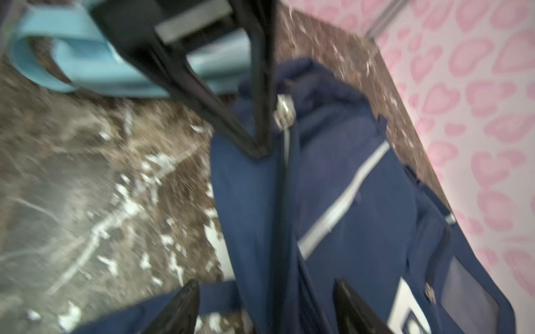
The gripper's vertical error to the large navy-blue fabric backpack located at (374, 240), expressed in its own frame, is 0.062 meters down.
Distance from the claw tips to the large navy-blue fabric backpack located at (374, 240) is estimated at 0.151 meters.
